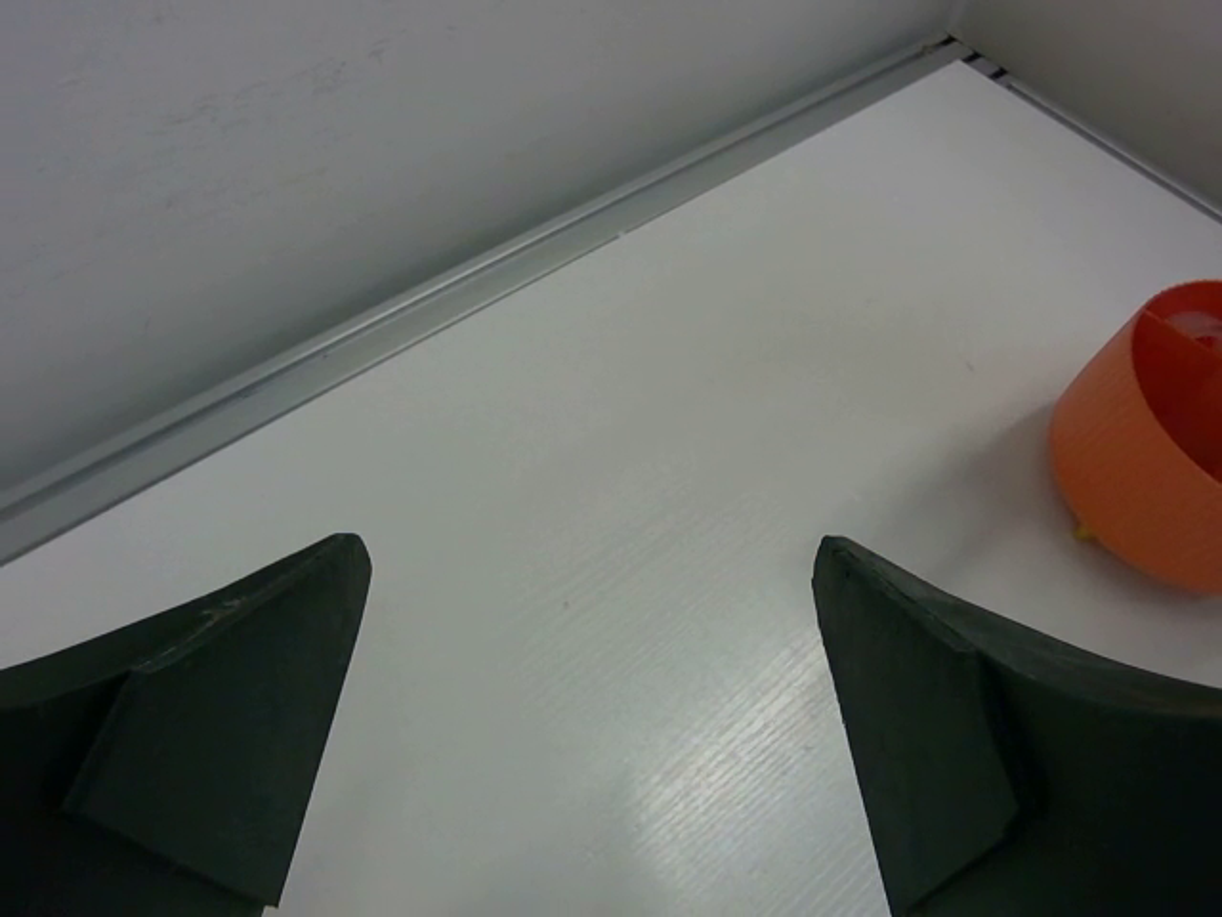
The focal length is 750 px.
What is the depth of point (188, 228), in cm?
38.1
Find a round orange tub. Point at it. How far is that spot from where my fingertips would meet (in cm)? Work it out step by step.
Where the fingertips would meet: pixel (586, 550), depth ~ 14.9 cm
Round orange tub: pixel (1138, 419), depth ~ 33.8 cm
Ahead = object depth - fingertip depth = 33.8 - 14.9 = 18.9 cm
Right of the fingertips ~ 24.6 cm
Down from the fingertips ~ -3.9 cm
Distance = sqrt(ahead**2 + right**2 + down**2) = sqrt(18.9**2 + 24.6**2 + (-3.9)**2) = 31.3 cm
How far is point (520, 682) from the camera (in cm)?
35.2
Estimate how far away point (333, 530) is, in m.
0.38
